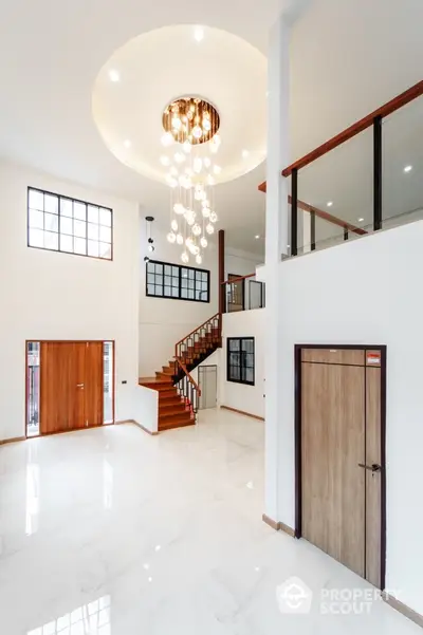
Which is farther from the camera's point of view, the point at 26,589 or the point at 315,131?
the point at 315,131

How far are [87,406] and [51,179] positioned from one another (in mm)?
5274

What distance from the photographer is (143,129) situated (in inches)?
221

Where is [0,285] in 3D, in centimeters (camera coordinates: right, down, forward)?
(-425, -64, 600)

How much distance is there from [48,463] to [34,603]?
3077 mm

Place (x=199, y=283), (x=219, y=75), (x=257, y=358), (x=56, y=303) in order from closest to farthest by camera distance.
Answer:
(x=219, y=75), (x=56, y=303), (x=257, y=358), (x=199, y=283)

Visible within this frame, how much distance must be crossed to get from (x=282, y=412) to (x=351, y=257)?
1797 millimetres

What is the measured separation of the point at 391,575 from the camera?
7.75 ft

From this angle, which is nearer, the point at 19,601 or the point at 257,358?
the point at 19,601

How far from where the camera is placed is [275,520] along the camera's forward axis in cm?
331

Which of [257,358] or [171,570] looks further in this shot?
[257,358]

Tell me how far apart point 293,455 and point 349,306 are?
67.7 inches

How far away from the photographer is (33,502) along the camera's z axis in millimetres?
3869

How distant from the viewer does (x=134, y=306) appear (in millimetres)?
7734

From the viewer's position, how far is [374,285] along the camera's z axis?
2.54 m

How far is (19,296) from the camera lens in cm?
621

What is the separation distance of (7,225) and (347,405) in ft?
22.9

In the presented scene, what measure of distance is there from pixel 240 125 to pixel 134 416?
22.5 feet

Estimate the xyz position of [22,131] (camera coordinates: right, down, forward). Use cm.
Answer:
(-333, -329, 525)

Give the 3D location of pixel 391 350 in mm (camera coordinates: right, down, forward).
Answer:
(1471, 267, 2426)

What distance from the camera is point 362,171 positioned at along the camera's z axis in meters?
4.87

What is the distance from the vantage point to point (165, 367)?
9.00 metres

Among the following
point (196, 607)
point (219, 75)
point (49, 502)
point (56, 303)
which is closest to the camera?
point (196, 607)
